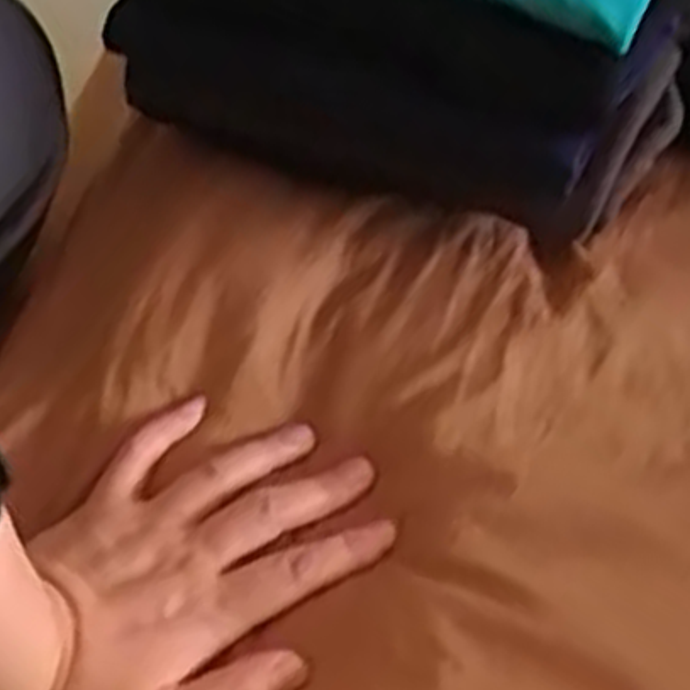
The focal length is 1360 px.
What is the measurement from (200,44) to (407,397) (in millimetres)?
178

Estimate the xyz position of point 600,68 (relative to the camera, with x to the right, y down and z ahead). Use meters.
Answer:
(0.101, -0.110, 0.549)

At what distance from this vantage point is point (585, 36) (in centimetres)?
54.6

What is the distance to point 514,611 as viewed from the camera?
51.8 cm

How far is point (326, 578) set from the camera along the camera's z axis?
0.54 meters

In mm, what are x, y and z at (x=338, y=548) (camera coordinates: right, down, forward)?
(-3, 81, 543)

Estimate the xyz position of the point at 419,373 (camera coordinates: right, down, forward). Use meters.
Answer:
(0.032, 0.013, 0.598)

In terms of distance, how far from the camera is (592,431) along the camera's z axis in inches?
22.90

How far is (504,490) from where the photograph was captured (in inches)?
21.83

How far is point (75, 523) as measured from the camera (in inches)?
21.77

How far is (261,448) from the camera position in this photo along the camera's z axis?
577 mm

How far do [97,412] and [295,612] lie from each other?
13.2 cm

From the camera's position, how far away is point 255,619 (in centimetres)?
53.9

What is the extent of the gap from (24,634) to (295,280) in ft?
0.70

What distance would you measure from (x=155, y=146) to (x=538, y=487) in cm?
25.3

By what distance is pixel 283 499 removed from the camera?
555 millimetres

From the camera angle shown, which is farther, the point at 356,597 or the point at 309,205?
the point at 309,205

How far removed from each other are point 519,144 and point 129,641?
0.26 metres

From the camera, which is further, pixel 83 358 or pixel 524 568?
pixel 83 358

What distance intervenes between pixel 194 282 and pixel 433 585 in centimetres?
18.4

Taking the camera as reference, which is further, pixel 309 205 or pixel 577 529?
pixel 309 205
